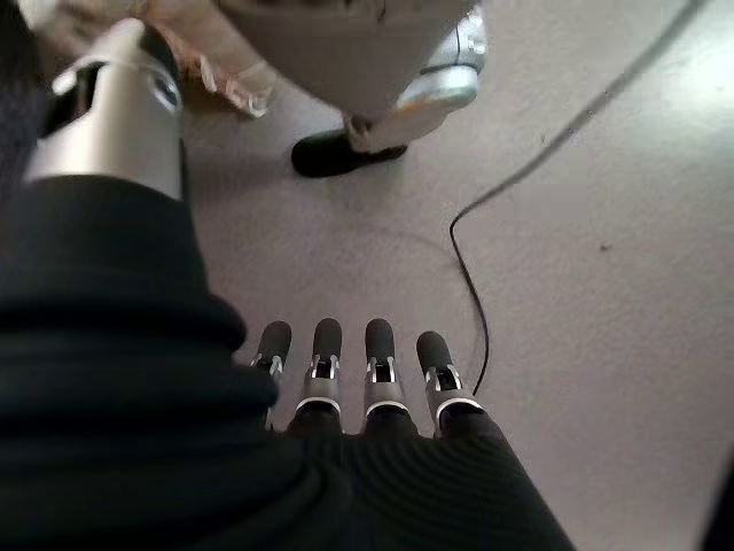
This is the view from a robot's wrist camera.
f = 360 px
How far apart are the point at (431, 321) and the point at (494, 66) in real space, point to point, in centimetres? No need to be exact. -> About 41 cm
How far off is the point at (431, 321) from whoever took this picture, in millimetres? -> About 617 mm
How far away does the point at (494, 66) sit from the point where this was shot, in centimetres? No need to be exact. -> About 56 cm
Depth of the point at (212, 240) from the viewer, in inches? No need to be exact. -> About 22 in
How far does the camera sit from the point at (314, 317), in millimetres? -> About 585 mm
